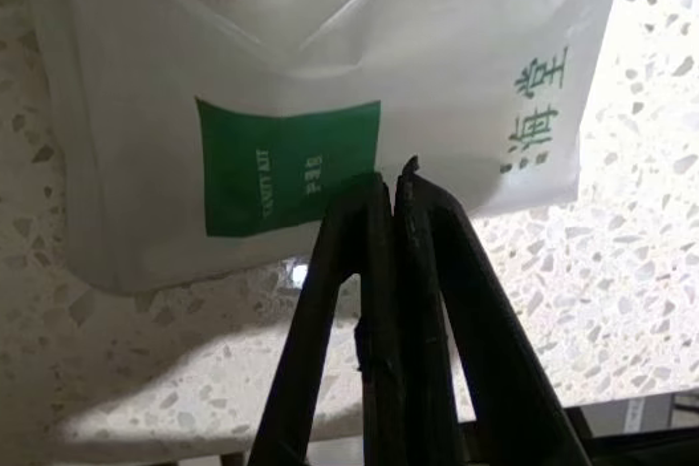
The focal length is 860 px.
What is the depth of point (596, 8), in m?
0.15
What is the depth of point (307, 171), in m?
0.15
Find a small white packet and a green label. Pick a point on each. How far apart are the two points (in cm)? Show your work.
Small white packet: pixel (482, 60), depth ~ 14.2 cm
Green label: pixel (281, 162), depth ~ 14.6 cm
Gap in the image plane ~ 3.7 cm
Depth gap = 14.6 - 14.2 = 0.4 cm
Distance = sqrt(gap in the image plane**2 + depth gap**2) = sqrt(3.7**2 + 0.4**2) = 3.7 cm
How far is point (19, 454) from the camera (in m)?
0.18
